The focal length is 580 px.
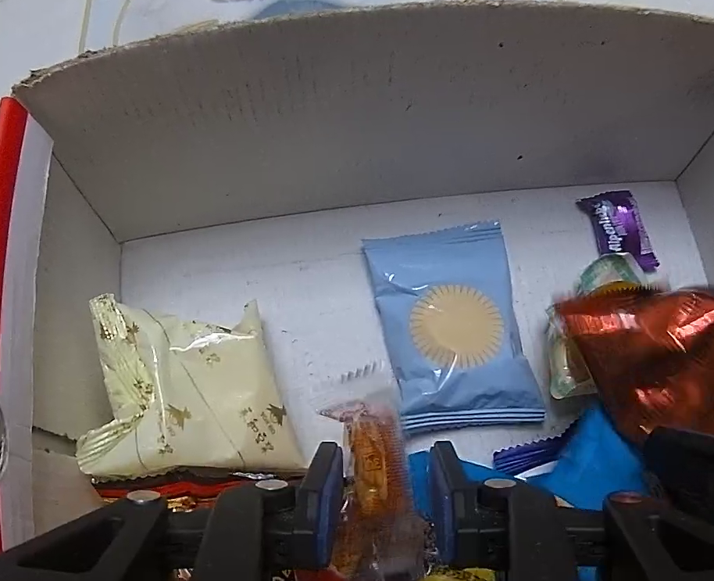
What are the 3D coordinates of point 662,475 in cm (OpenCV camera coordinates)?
(8.4, 5.0, 13.9)

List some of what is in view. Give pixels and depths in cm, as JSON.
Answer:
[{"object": "orange candy", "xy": [374, 469], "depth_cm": 15.7}]

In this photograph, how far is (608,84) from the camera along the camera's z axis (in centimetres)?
19.8

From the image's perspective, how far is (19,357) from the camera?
0.470 feet

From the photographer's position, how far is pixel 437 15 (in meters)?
0.165

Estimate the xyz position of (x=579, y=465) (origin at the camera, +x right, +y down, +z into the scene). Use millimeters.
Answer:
(67, 52, 162)

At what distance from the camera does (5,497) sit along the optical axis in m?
0.123

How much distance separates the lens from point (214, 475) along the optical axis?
0.180 metres

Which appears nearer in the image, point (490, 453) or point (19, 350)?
point (19, 350)

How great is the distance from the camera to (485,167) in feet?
0.799

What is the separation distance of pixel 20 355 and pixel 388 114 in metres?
0.146

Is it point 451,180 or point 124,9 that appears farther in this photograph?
point 124,9

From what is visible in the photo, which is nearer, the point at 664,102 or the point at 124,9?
the point at 664,102

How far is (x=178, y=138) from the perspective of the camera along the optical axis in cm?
19.8

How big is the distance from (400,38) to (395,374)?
124 mm

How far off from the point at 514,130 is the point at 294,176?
0.090 meters

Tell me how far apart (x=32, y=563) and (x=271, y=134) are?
0.168 metres

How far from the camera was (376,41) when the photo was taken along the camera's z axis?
0.173 meters
